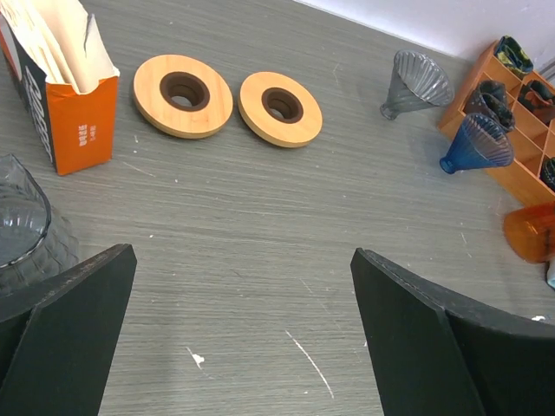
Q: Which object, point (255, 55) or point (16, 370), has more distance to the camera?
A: point (255, 55)
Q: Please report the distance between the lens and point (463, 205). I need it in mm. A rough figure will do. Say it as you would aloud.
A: six hundred ten millimetres
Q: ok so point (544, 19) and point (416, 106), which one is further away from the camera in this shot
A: point (544, 19)
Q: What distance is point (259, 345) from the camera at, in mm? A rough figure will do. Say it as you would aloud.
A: three hundred sixty-nine millimetres
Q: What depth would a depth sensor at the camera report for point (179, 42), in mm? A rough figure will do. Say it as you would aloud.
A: five hundred eight millimetres
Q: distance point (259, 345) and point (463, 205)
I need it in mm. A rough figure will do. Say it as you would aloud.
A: four hundred fifteen millimetres
